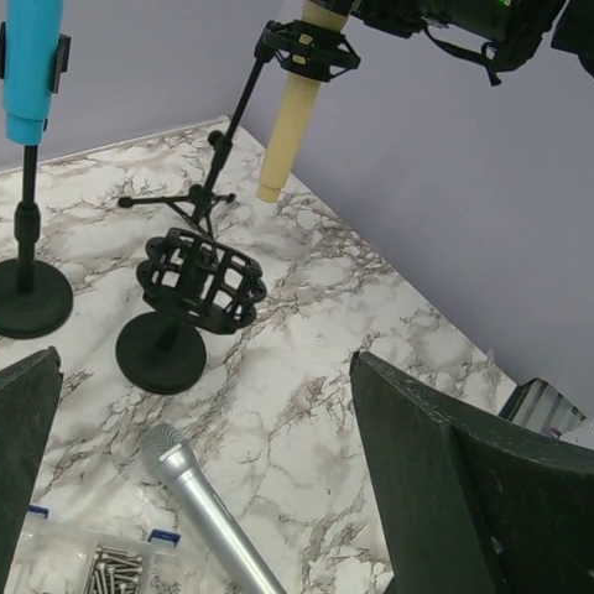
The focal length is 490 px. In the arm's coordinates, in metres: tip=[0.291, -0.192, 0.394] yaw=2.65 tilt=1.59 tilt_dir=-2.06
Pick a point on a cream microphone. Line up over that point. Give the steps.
Cream microphone: at (300, 95)
Going straight down, the gripper lands at: (76, 591)
Offset right in the picture ≈ 0.111 m
Offset up in the picture ≈ 0.379 m
Picture right, in the arm's axes = (cos(yaw), sin(yaw)) = (cos(2.65), sin(2.65)) = (-0.882, 0.472)
Picture up, in the arm's axes = (-sin(yaw), cos(yaw)) = (-0.472, -0.882)
Move = offset right * picture right + offset up * picture up = 0.111 * (-0.882, 0.472) + 0.379 * (-0.472, -0.882) = (-0.277, -0.282) m
New position = tip + move = (0.291, -0.192) + (-0.277, -0.282) = (0.014, -0.474) m
Distance to move = sqrt((-0.277)^2 + (-0.282)^2) = 0.395 m
Lined up before the move (within 0.02 m)? 0.395 >= 0.02, so no
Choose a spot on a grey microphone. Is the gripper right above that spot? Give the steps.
Grey microphone: at (167, 454)
Going straight down, the gripper lands at: (76, 591)
Offset right in the picture ≈ 0.061 m
Offset up in the picture ≈ 0.112 m
Picture right, in the arm's axes = (cos(yaw), sin(yaw)) = (cos(2.65), sin(2.65)) = (-0.882, 0.472)
Picture up, in the arm's axes = (-sin(yaw), cos(yaw)) = (-0.472, -0.882)
Move = offset right * picture right + offset up * picture up = 0.061 * (-0.882, 0.472) + 0.112 * (-0.472, -0.882) = (-0.107, -0.070) m
New position = tip + move = (0.291, -0.192) + (-0.107, -0.070) = (0.184, -0.262) m
Distance to move = sqrt((-0.107)^2 + (-0.070)^2) = 0.128 m
Lined up (within 0.02 m)? 0.128 >= 0.02, so no
